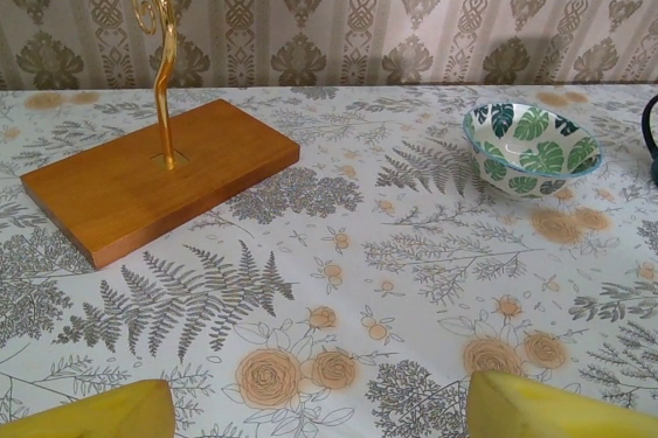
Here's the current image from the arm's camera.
<question>Does the leaf-patterned bowl at pixel [532, 151] lie left or right of the jaws?</question>
<answer>right</answer>
<question>Tell me the along-axis distance from the gripper's tips to the leaf-patterned bowl at pixel [532, 151].</question>
<answer>0.379 m</answer>
